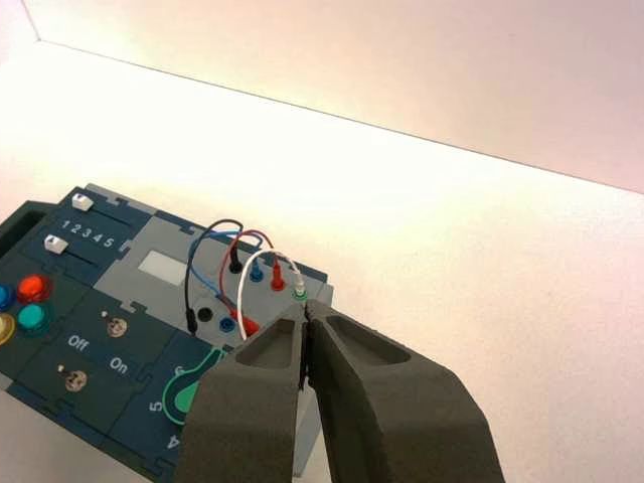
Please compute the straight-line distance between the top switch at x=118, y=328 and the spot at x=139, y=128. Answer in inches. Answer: roughly 16.2 in
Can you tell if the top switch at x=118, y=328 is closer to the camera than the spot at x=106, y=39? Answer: yes
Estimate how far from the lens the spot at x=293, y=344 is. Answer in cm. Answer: Maybe 10.1 cm.
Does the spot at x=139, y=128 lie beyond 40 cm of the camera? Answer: yes
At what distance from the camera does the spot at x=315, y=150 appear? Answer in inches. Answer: The depth is 25.3 in.
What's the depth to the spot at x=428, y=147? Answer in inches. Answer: About 25.8 in.
